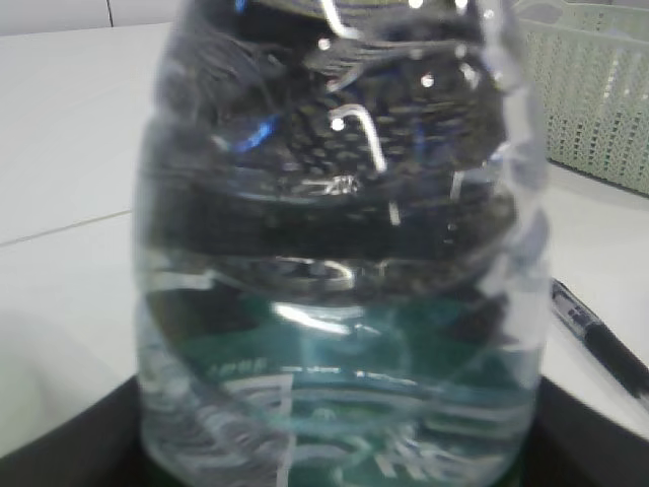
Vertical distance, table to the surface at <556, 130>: 2.6 cm.
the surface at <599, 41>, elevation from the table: 9.0 cm.
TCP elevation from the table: 6.0 cm.
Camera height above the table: 15.0 cm.
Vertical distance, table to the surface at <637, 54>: 8.8 cm.
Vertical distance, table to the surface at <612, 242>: 0.0 cm.
